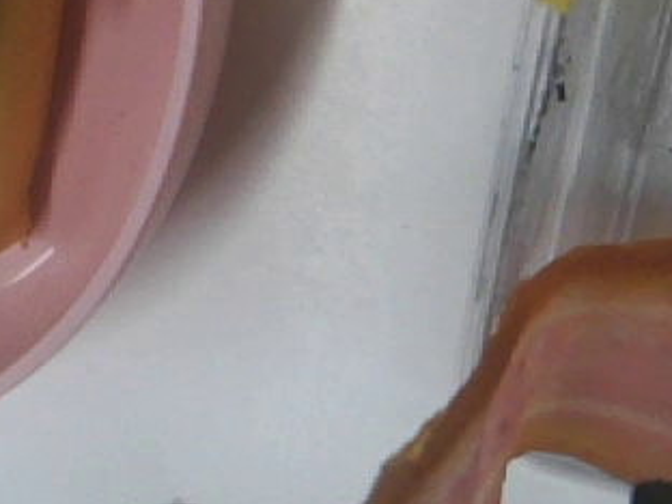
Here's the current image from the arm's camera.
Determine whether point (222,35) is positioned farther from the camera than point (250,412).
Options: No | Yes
No
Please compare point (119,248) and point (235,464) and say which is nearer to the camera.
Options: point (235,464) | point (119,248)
point (119,248)
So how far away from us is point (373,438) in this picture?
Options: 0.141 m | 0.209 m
0.209 m
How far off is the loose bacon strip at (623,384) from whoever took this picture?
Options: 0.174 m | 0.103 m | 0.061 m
0.174 m
